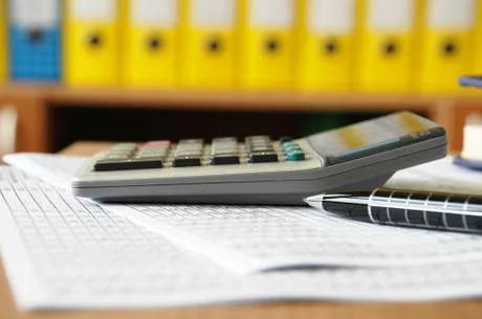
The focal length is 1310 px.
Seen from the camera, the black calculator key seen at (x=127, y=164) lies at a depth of 483mm.
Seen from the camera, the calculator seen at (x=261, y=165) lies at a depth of 477mm.
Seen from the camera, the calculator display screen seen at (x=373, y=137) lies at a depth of 506mm.
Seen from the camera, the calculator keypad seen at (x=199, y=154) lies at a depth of 495mm.
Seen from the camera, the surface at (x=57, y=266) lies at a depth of 379mm.
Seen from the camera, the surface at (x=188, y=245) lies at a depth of 405mm.
